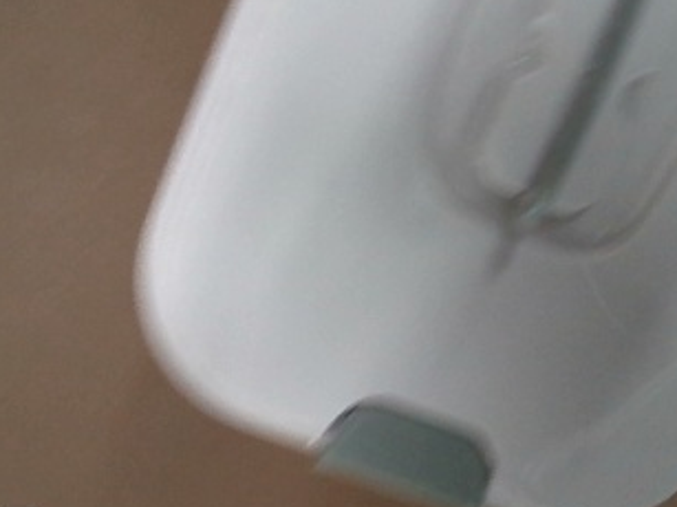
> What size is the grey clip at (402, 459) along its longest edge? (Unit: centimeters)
I'd guess 6.2 cm.
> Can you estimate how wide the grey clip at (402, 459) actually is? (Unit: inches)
roughly 1.2 in
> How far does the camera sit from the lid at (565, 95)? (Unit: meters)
Roughly 0.314 m.
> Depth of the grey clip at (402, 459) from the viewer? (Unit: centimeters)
I'd estimate 30.5 cm.
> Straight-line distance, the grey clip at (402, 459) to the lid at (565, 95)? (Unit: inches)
About 5.7 in.
